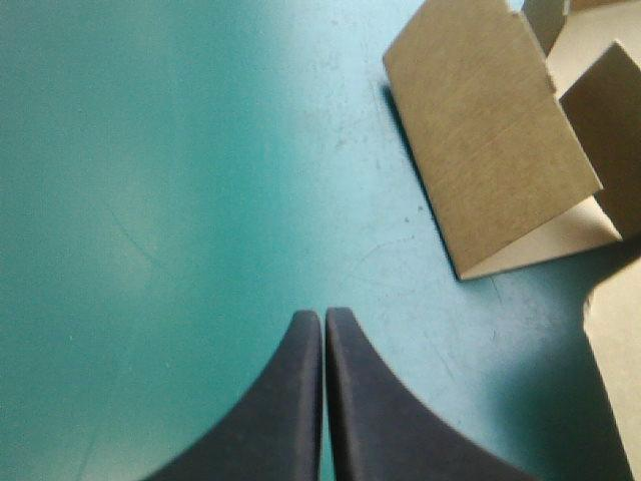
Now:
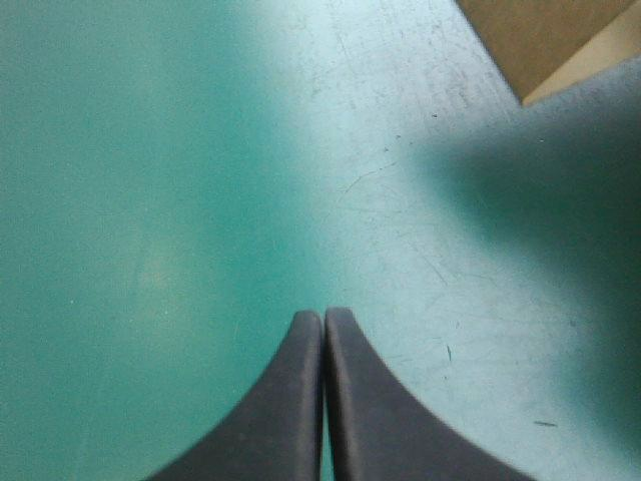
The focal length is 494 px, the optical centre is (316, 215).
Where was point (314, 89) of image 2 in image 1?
[340, 140]
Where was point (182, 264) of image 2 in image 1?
[188, 315]
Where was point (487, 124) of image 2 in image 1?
hidden
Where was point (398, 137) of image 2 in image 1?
[420, 209]
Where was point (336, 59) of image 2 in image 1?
[364, 109]
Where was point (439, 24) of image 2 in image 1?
hidden
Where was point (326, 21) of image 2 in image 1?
[358, 64]
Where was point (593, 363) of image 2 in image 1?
out of view
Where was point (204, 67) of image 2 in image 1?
[229, 96]
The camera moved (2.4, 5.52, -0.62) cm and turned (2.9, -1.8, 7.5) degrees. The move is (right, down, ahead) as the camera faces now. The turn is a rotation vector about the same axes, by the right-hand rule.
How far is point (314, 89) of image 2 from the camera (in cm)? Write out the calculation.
In image 1: (340, 140)
Lens distortion: small
With the camera's turn undone = (340, 140) rotated by (-2.9, 1.8, -7.5) degrees = (347, 162)
Disparity in y = 162 - 89 = 73 px
Pixels from centre = 162 - 215 = -53 px
Depth = (focal length * move down - pixels from centre * move ahead) / disparity = (494 * 5.52 - (-53) * (-0.62)) / 73 = (2726.88 - 32.86) / 73 = 2694.02 / 73 = 36.9 cm
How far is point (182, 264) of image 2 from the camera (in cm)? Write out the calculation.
In image 1: (188, 315)
Lens distortion: small
With the camera's turn undone = (188, 315) rotated by (-2.9, 1.8, -7.5) degrees = (219, 355)
Disparity in y = 355 - 264 = 91 px
Pixels from centre = 355 - 215 = 140 px
Depth = (focal length * move down - pixels from centre * move ahead) / disparity = (494 * 5.52 - 140 * (-0.62)) / 91 = (2726.88 - (-86.8)) / 91 = 2813.68 / 91 = 30.9 cm
